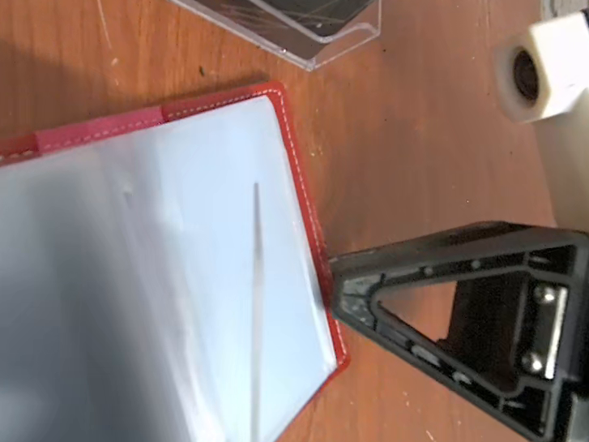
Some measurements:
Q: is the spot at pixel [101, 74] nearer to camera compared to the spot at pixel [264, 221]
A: Yes
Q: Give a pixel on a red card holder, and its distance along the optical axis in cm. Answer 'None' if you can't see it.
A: [13, 345], 10.3 cm
